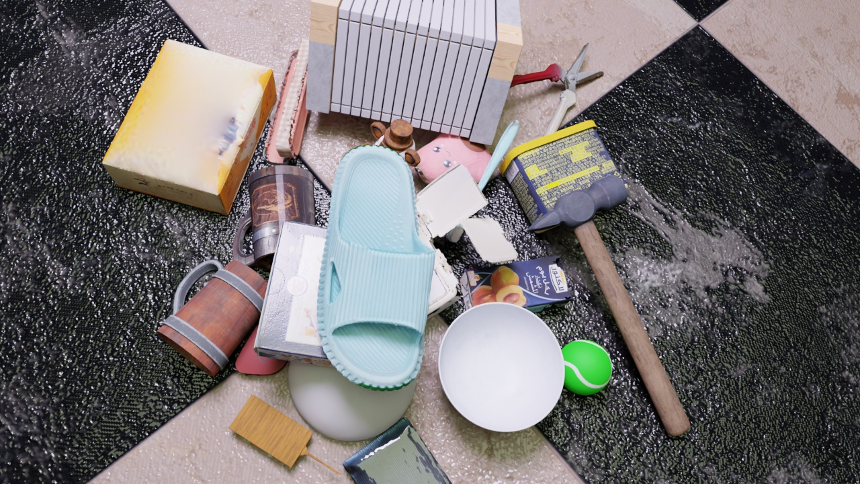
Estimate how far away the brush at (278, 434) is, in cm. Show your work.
Edges: (240, 410), (339, 474)
Real size across the view ≈ 13.1 cm
Size in the image = √((339 − 240)² + (474 − 410)²) = 118 px
Focal length ≈ 620 px
Distance from the camera = focal length × real size / size in the image = 620 × 13.1 / 118 = 68.8 cm
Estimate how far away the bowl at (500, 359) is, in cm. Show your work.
Edges: (500, 302), (500, 432)
Real size across the view ≈ 15.1 cm
Size in the image = 432 − 302 = 130 px
Distance from the camera = focal length × real size / size in the image = 620 × 15.1 / 130 = 72.0 cm
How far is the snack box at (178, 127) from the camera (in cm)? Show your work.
Edges: (222, 54), (162, 198)
Real size across the view ≈ 19.7 cm
Size in the image = √((222 − 162)² + (198 − 54)²) = 156 px
Distance from the camera = focal length × real size / size in the image = 620 × 19.7 / 156 = 78.3 cm
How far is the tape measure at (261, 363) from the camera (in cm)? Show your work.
Edges: (251, 332), (282, 368)
Real size across the view ≈ 5.5 cm
Size in the image = √((282 − 251)² + (368 − 332)²) = 48 px
Distance from the camera = focal length × real size / size in the image = 620 × 5.5 / 48 = 71.0 cm
